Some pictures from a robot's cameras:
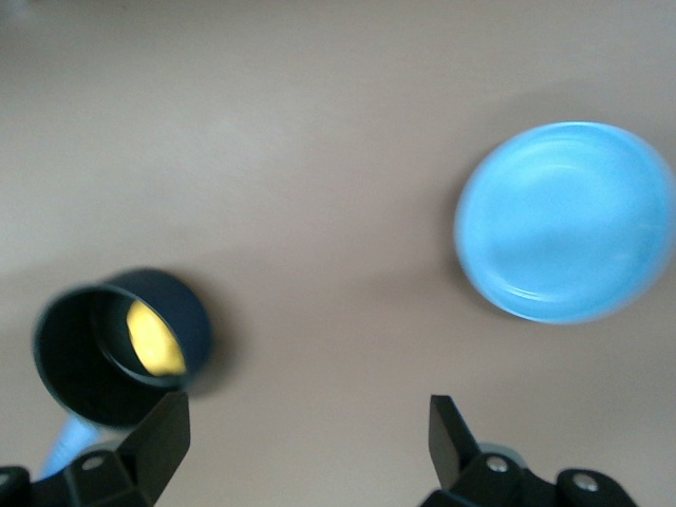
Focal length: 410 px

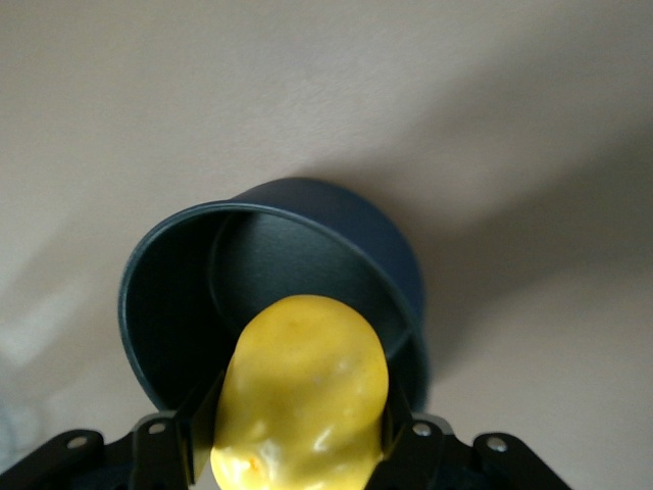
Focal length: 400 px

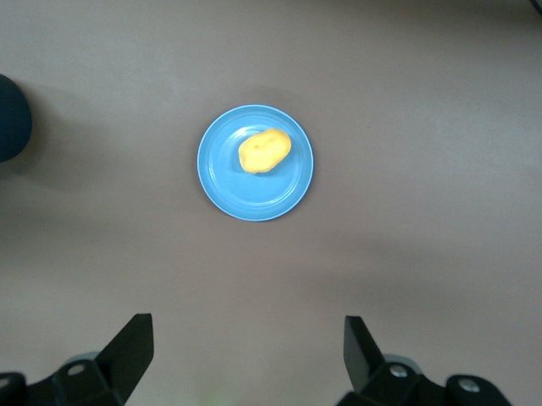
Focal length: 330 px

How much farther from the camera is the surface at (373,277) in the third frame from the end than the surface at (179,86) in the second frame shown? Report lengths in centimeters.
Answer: 21.0cm
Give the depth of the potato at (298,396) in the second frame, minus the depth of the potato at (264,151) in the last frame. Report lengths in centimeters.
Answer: -40.0cm
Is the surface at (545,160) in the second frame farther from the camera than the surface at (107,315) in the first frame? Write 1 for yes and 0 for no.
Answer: 0
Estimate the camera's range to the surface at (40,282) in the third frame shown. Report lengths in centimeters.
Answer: 62.0cm
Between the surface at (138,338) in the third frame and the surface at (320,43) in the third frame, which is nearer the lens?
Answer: The surface at (138,338) in the third frame
